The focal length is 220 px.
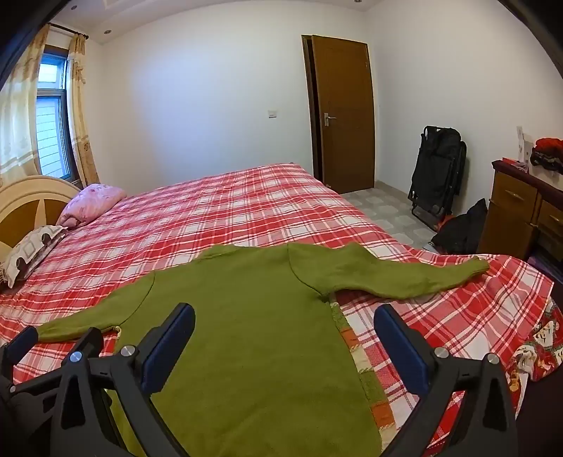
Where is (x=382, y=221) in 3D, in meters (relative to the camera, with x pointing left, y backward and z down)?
(-0.953, -1.939, -0.200)

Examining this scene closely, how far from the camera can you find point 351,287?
1.161ft

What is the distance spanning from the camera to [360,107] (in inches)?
86.57

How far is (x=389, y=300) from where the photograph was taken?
1.128 feet

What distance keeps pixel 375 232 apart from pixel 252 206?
0.466 meters

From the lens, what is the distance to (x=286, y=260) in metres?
0.474

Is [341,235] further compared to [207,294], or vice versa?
[341,235]

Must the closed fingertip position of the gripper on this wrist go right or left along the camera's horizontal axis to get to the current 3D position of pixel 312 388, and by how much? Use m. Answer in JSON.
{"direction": "right", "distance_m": 0.036}

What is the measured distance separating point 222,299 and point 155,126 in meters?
2.415

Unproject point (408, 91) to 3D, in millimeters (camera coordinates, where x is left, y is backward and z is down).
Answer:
(-1362, -1634, -1643)

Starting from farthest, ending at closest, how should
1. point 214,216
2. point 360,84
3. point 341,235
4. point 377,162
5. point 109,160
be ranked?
point 377,162
point 360,84
point 109,160
point 214,216
point 341,235

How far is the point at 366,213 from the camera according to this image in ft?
6.900

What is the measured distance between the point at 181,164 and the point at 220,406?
247.1 centimetres

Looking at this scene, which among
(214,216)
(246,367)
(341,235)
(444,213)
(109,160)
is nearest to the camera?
(246,367)

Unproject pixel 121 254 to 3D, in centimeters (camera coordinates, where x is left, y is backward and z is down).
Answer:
(56.9, -59.9, 4.5)

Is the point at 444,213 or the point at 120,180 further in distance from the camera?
the point at 120,180

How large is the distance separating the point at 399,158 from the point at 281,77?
1.687 meters

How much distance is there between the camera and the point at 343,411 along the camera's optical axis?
0.201 meters

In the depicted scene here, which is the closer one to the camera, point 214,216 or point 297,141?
point 214,216

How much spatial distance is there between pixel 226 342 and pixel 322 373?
0.507ft

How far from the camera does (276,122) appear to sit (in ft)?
7.258

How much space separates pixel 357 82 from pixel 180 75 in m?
2.097

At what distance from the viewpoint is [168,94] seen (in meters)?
1.722

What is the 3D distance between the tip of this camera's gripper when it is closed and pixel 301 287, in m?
0.274

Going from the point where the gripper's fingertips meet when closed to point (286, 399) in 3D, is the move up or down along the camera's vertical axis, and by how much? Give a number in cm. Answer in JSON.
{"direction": "down", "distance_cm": 16.6}

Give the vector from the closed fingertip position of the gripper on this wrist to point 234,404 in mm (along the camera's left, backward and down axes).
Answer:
(66, -90, 176)

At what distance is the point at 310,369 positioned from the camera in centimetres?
26.0
